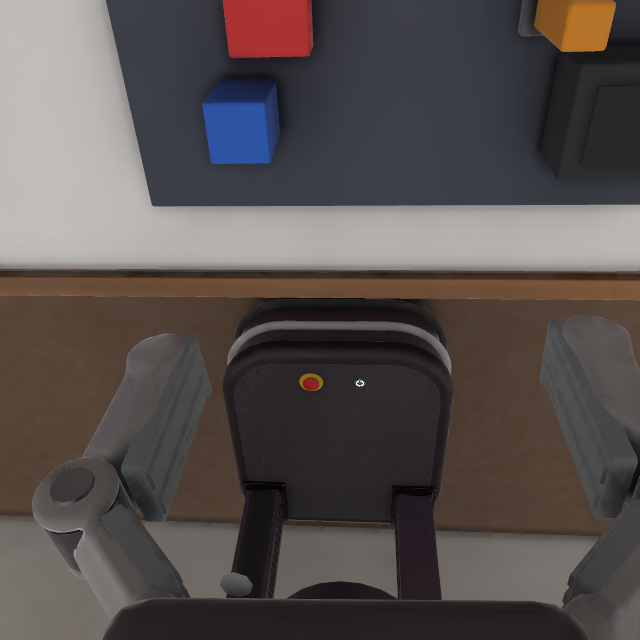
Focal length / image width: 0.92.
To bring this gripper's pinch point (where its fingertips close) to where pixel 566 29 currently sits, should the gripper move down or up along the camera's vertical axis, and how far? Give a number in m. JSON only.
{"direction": "up", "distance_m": 0.134}

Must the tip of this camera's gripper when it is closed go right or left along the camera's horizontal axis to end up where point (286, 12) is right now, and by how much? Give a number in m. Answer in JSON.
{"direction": "left", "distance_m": 0.028}

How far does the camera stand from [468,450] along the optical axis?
167.8 cm

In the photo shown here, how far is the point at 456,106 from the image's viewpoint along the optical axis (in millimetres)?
371

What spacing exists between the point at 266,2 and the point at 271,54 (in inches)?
1.02

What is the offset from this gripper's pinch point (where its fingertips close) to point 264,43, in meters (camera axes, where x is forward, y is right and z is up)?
(0.205, -0.040, 0.159)

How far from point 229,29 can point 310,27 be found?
44 millimetres

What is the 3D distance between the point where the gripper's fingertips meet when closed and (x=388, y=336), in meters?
1.084

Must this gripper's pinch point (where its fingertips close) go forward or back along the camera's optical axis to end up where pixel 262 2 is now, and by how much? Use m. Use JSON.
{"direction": "forward", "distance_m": 0.193}

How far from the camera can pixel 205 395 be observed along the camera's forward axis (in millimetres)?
122

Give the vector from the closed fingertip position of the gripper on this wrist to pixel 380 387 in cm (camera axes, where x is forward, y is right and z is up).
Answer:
(106.7, 11.2, -12.8)

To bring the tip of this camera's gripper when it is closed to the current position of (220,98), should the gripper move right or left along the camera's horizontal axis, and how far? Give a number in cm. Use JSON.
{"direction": "left", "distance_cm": 6.6}

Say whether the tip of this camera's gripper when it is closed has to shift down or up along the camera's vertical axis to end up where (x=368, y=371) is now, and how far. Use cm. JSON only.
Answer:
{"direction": "down", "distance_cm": 9.4}

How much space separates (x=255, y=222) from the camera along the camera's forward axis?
476 millimetres

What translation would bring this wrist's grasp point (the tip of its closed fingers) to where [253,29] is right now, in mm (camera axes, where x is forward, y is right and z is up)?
(201, -46, 165)

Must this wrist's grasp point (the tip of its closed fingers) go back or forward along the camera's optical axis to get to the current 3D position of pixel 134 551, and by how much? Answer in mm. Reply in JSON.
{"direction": "back", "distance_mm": 38}

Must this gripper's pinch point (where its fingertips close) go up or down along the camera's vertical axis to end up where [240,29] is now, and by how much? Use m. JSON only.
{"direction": "up", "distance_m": 0.165}

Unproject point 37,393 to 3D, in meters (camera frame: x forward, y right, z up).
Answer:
(1.651, -0.790, -0.206)

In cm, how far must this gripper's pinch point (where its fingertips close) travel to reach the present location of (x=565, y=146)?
27.6

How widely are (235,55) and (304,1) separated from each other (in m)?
0.048
